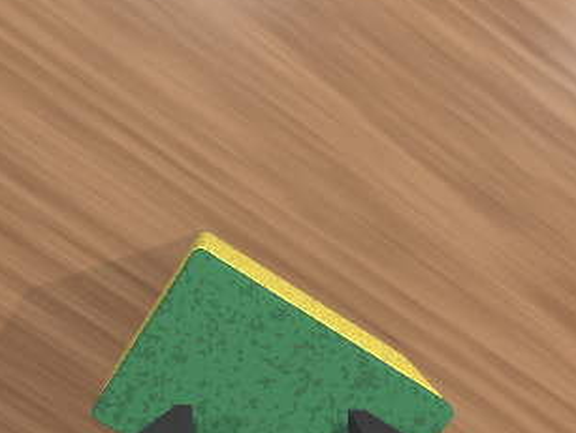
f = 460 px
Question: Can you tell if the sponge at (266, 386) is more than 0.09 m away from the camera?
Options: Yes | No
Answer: Yes

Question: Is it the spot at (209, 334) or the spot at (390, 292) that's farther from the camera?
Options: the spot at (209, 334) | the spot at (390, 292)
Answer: the spot at (390, 292)

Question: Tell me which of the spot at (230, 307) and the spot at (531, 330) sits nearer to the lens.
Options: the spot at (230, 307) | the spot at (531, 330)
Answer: the spot at (230, 307)

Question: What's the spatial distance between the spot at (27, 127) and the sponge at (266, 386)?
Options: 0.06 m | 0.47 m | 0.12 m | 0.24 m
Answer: 0.12 m

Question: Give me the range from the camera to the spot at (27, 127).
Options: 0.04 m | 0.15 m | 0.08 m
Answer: 0.15 m

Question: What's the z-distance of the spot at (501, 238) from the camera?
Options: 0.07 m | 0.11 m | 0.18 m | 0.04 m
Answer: 0.18 m

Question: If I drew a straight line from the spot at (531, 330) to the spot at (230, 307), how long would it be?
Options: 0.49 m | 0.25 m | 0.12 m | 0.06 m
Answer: 0.12 m

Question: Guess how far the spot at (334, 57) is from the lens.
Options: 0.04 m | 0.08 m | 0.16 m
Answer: 0.16 m

